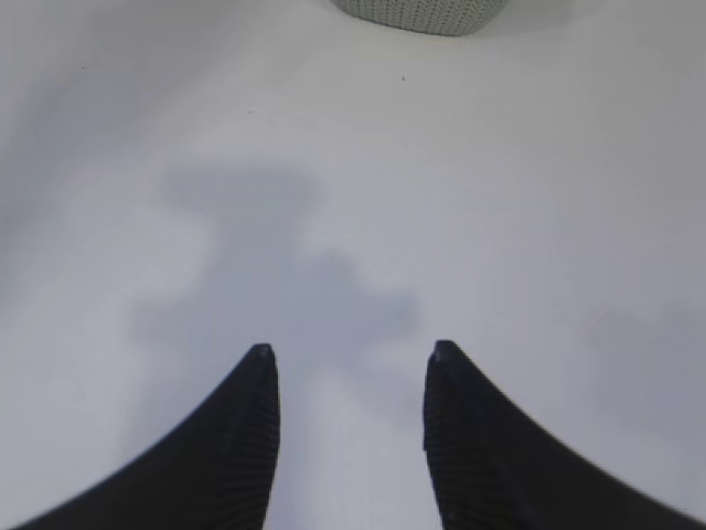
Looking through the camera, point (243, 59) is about 38.4 centimetres away.
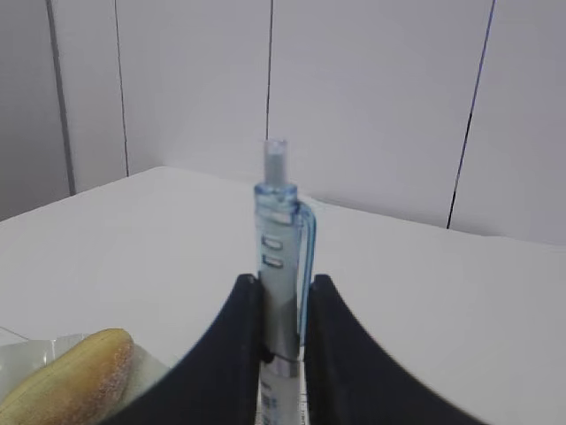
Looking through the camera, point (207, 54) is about 98.1 centimetres away.
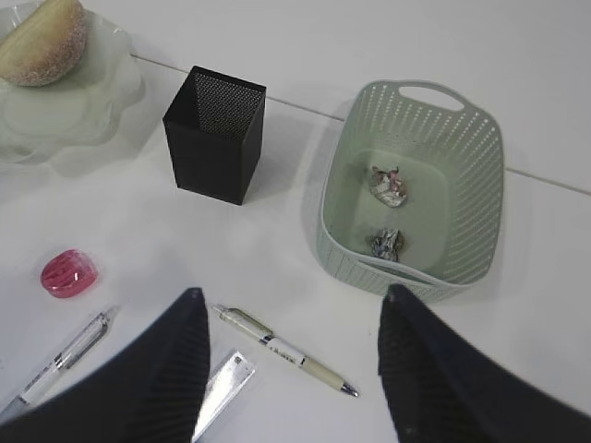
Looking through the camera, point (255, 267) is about 44.2 centimetres away.
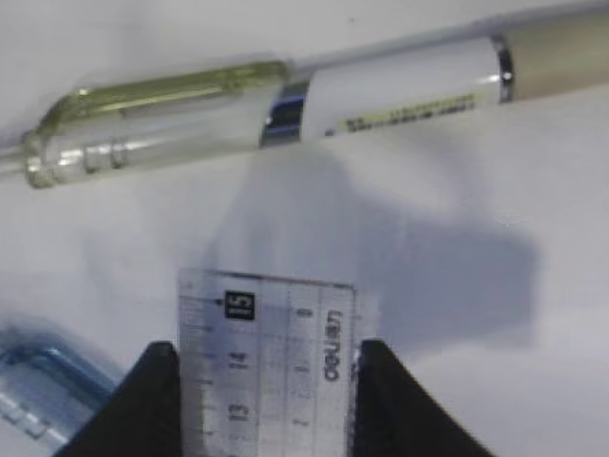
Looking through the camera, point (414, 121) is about 12.1 centimetres away.
